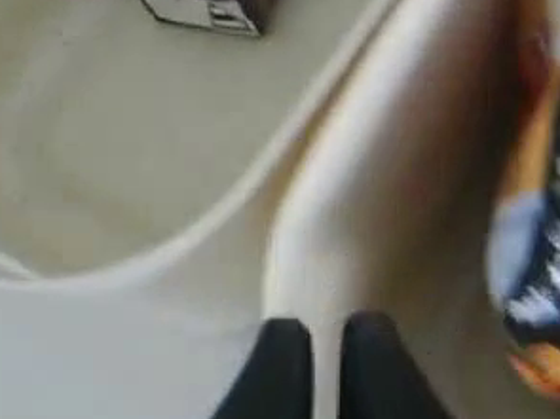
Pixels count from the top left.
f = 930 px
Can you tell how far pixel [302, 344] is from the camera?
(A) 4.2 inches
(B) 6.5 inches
(A) 4.2 inches
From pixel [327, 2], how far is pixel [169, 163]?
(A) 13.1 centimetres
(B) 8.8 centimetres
(B) 8.8 centimetres
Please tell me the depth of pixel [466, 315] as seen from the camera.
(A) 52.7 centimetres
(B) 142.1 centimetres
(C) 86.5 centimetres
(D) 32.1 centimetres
(D) 32.1 centimetres
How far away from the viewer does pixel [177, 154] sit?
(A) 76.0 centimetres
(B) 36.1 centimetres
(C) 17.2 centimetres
(B) 36.1 centimetres
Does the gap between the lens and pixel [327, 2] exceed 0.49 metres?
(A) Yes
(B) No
(B) No
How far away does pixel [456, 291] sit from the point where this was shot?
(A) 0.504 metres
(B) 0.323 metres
(B) 0.323 metres
